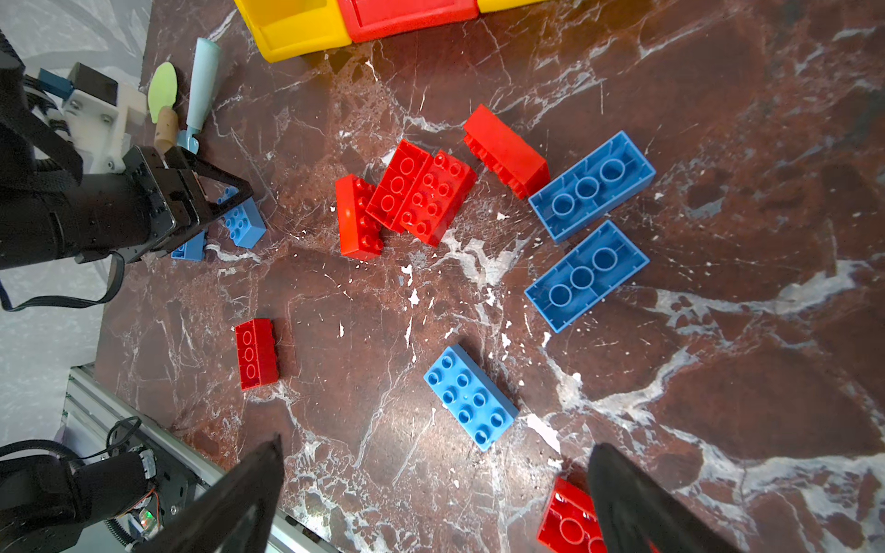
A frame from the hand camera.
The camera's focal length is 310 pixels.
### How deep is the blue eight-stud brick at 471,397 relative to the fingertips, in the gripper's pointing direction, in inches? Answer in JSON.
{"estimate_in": 3.8}

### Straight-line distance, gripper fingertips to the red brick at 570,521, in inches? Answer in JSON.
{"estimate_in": 5.9}

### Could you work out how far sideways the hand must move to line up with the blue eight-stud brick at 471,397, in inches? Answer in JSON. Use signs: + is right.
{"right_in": 1.0}

